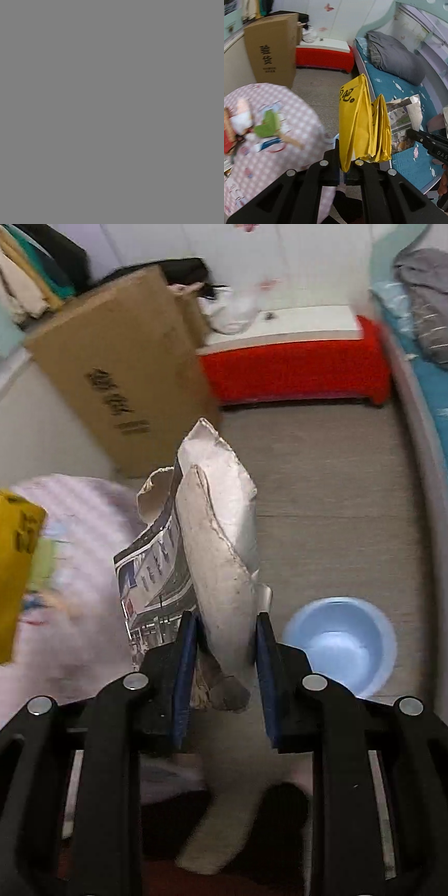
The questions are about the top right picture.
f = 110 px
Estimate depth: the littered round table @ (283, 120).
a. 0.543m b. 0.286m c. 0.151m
b
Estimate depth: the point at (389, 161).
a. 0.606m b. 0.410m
a
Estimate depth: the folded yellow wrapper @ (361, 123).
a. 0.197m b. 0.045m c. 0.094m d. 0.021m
c
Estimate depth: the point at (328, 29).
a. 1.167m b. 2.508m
a
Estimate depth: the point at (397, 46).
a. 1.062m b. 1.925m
a
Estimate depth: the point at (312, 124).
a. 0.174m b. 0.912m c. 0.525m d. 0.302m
d
